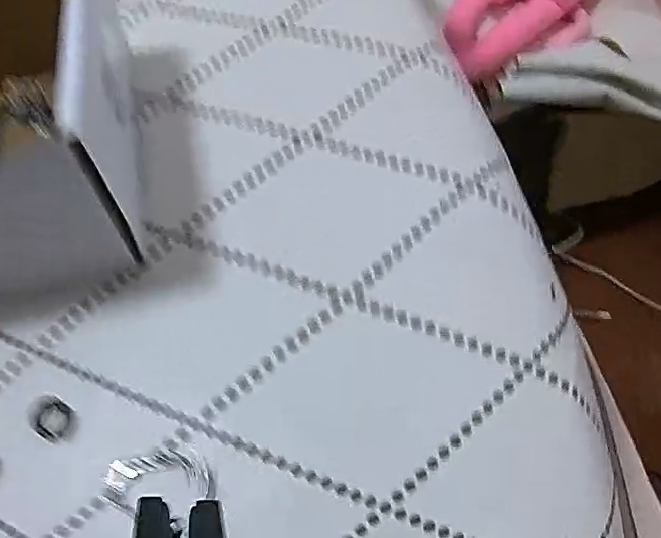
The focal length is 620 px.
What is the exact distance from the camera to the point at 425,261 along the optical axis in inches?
8.06

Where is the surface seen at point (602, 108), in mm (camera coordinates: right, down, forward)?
(270, -160, 552)

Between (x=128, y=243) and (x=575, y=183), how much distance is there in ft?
1.809

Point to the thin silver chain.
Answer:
(158, 461)

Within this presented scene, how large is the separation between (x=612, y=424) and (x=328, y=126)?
6.26 inches

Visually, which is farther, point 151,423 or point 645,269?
point 645,269

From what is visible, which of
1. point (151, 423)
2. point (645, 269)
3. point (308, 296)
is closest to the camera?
point (151, 423)

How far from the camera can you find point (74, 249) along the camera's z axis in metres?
0.184

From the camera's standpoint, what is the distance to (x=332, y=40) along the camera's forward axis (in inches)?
10.04

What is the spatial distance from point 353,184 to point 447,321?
0.059 meters

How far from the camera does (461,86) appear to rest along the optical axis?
0.808ft

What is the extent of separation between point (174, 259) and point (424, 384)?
9.2 cm

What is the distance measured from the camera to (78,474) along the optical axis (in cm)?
17.0

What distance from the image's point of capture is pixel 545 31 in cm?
62.7

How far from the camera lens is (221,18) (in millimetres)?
265

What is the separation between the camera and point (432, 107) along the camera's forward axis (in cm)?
23.7

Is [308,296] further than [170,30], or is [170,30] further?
[170,30]

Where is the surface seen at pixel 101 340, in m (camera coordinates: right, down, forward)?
(-0.074, 0.023, 0.191)
